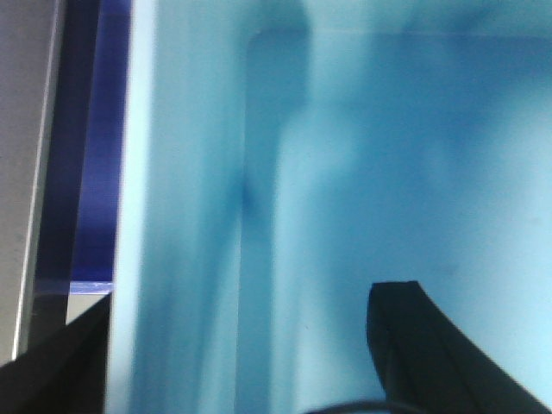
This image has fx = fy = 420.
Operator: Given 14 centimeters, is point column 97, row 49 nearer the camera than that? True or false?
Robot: false
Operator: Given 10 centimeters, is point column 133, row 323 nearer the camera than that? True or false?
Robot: true
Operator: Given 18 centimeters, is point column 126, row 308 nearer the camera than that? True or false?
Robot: true
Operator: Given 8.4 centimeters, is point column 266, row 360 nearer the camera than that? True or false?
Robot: false
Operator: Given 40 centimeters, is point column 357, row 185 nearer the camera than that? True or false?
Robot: true
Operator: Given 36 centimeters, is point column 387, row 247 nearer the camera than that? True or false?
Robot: true
